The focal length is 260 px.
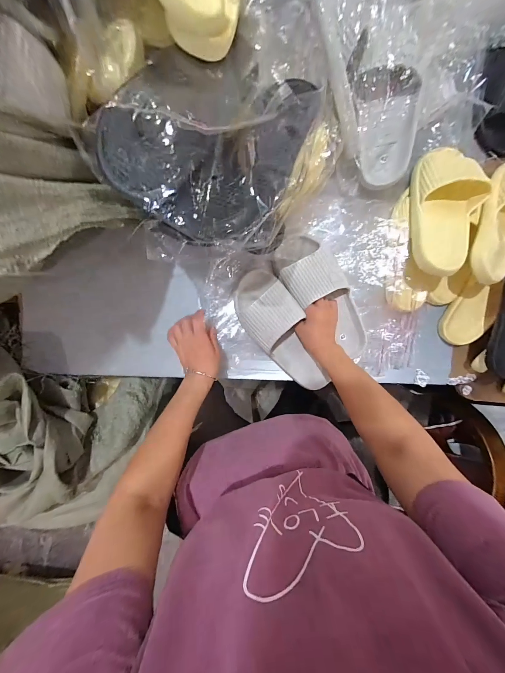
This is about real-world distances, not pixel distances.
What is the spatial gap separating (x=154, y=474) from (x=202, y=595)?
160 millimetres

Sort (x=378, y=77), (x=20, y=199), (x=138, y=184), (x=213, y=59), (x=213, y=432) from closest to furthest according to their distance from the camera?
(x=20, y=199)
(x=138, y=184)
(x=213, y=59)
(x=378, y=77)
(x=213, y=432)

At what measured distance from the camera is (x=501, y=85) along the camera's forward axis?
50.5cm

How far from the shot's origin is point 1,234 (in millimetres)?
239

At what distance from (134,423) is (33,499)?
0.678ft

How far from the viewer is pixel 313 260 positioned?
0.493m

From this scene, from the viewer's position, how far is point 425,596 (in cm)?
16.6

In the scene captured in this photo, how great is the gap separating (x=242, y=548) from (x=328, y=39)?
58.2cm

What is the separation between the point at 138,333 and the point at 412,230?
0.560m

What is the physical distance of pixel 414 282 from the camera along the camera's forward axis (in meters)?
0.512

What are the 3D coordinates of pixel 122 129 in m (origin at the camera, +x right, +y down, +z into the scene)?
(-0.148, -0.236, 0.300)

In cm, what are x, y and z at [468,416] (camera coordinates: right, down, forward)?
(68.2, 25.1, 82.9)

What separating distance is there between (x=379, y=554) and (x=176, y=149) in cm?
43.3

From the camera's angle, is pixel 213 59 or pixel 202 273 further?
pixel 202 273

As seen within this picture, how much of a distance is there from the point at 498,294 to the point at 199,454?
64.5 centimetres

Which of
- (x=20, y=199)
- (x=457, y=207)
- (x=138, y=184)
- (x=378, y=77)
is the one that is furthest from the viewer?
(x=457, y=207)

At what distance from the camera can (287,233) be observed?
0.496 m

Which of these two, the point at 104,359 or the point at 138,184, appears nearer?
the point at 138,184

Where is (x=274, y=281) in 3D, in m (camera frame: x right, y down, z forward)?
(0.041, -0.105, 0.502)

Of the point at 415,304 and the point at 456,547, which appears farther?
the point at 415,304

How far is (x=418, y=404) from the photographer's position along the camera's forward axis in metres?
1.261

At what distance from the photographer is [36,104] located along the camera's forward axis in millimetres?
280

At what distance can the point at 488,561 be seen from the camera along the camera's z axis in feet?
0.631
